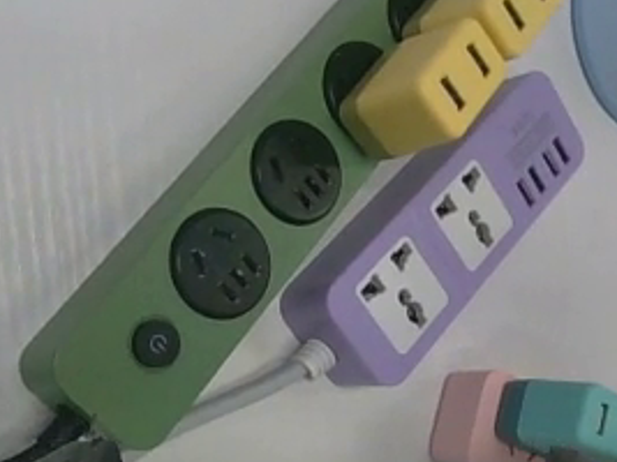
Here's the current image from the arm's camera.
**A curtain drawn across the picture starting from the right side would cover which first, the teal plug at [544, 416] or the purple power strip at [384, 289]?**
The teal plug.

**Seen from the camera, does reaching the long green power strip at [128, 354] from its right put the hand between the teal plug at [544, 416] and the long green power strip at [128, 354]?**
Yes.

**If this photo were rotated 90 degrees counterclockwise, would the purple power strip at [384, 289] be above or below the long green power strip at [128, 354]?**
Above.

